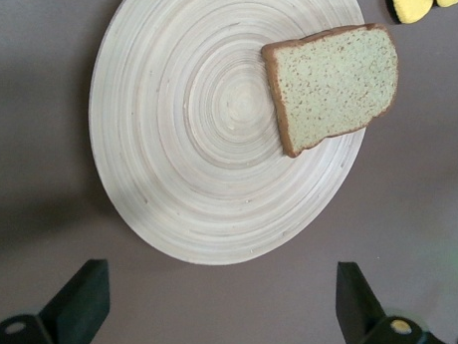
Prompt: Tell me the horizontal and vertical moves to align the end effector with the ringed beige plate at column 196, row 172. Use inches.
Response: 1.5 in left and 0.0 in up, roughly.

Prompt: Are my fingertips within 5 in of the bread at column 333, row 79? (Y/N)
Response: N.

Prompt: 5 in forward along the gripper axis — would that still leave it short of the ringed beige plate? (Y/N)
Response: Y.

